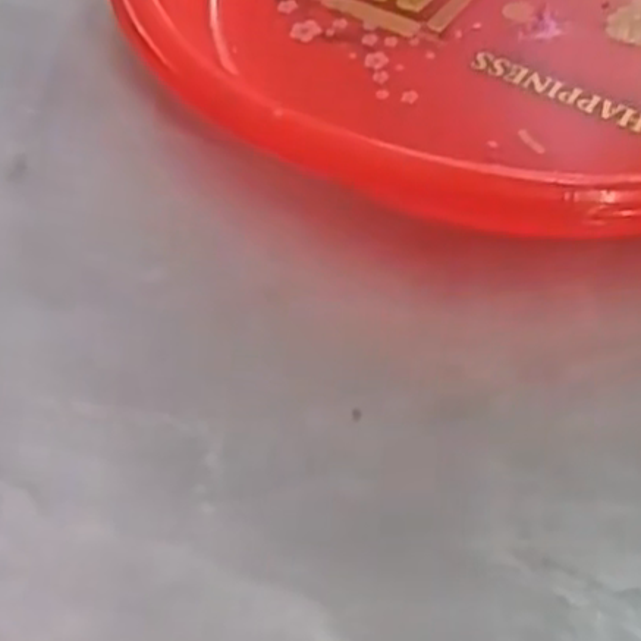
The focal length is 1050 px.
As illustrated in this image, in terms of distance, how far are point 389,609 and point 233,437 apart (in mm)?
40

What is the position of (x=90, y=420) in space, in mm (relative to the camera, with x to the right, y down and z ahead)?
(-39, 17, 189)

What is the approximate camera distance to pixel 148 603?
16.8cm

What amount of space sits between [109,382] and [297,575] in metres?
0.052

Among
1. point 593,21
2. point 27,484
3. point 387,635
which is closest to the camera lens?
point 387,635

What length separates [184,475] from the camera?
0.590 ft

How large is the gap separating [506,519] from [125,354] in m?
0.076

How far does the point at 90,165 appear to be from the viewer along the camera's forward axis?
0.228 m

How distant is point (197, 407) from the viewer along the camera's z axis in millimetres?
187

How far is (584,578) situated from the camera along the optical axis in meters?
0.160

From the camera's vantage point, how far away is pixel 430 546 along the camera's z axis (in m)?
0.167

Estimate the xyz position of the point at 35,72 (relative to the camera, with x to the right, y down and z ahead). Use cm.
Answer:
(-6.5, -5.7, 24.9)

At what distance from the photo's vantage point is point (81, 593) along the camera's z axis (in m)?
0.171

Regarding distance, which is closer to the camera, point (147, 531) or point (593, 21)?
point (147, 531)

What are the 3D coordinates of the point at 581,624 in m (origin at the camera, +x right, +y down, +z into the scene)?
(0.039, 0.046, 0.156)

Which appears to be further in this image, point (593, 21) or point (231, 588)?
point (593, 21)

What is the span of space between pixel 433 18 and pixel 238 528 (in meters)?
0.125

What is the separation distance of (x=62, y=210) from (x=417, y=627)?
0.115 meters

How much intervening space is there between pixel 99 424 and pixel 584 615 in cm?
8.8

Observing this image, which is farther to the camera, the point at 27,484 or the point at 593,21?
the point at 593,21

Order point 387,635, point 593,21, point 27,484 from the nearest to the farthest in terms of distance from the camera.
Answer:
point 387,635 → point 27,484 → point 593,21

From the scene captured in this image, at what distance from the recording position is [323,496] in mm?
175

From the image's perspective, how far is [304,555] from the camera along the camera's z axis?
0.169 meters
